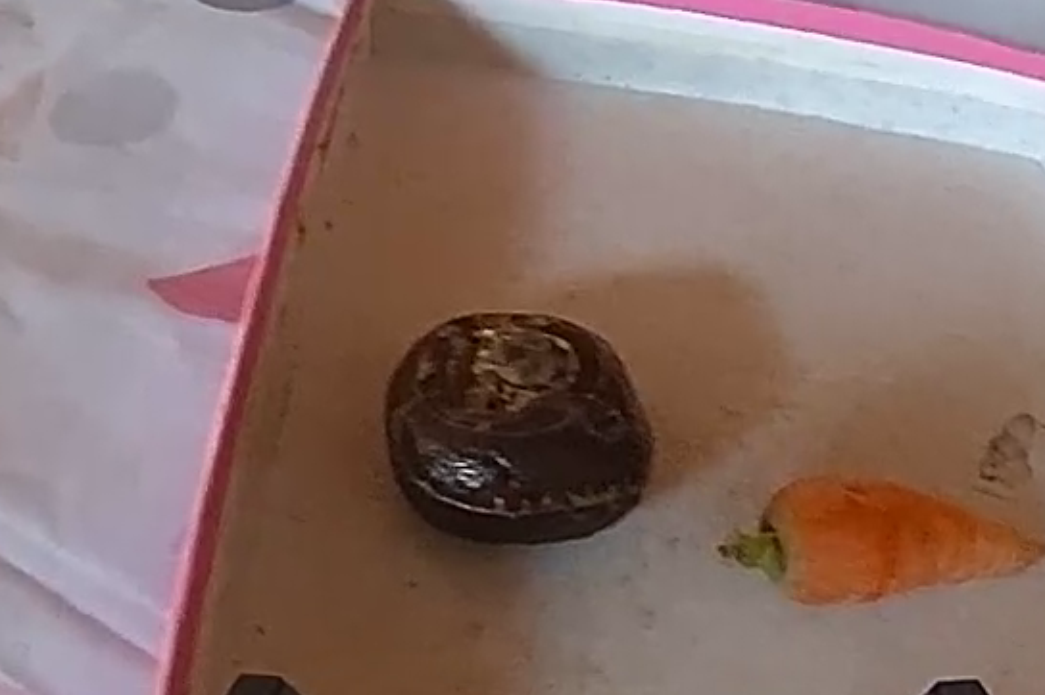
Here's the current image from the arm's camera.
How far are the dark brown fruit at column 521, row 438 and the carrot at column 842, row 542 from each other?
[A] 17 mm
[B] 52 mm
[C] 10 mm
[D] 30 mm
-> B
Edge to edge, how wide is the dark brown fruit at column 521, row 438?
[A] 84 mm
[B] 41 mm
-> B
Depth reading at the carrot at column 842, row 542?
[A] 347 mm
[B] 180 mm
-> B
Please tell me the depth of the dark brown fruit at column 521, row 438 as seen from the camera.
[A] 175 mm
[B] 276 mm
-> A
